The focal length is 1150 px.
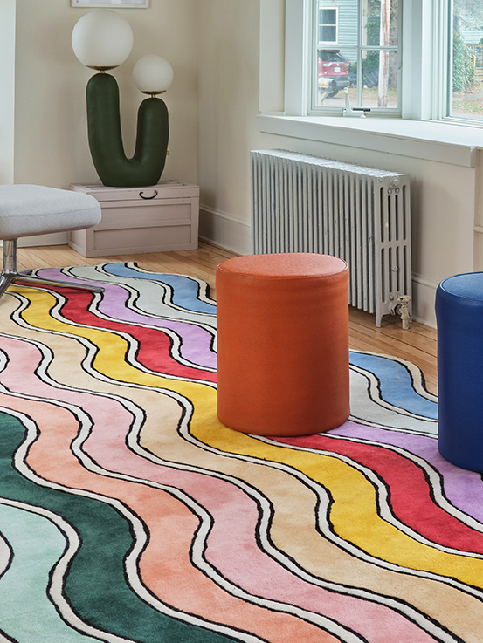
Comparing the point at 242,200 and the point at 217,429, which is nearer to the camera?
the point at 217,429

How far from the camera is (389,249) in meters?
4.92

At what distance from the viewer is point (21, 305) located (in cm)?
504

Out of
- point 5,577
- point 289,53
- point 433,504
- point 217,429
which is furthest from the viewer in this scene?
point 289,53

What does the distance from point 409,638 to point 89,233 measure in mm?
4283

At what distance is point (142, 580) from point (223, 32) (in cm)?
455

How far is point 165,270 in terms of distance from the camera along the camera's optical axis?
19.6 feet

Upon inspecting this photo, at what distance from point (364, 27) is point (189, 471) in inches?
140

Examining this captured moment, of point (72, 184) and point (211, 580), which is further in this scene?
point (72, 184)

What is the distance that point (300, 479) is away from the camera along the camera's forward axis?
309 cm

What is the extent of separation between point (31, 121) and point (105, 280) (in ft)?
4.36

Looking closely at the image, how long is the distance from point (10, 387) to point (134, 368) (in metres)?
0.49

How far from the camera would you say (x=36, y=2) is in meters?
6.30

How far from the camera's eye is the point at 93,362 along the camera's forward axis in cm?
420

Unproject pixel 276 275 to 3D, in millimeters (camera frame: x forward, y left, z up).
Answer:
(3362, -100, 135)

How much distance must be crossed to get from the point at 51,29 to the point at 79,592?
4.61 metres

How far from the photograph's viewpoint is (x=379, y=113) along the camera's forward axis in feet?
19.8

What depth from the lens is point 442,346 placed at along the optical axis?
3197mm

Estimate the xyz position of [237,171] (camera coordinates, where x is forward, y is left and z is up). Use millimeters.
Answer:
(6451, 26, 843)

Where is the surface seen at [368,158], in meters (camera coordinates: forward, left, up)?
(5.34, -0.58, 0.75)

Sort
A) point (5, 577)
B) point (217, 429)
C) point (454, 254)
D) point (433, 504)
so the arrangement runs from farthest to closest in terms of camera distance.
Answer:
point (454, 254), point (217, 429), point (433, 504), point (5, 577)

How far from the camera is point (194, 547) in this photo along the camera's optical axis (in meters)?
2.64

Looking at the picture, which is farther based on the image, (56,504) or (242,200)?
(242,200)
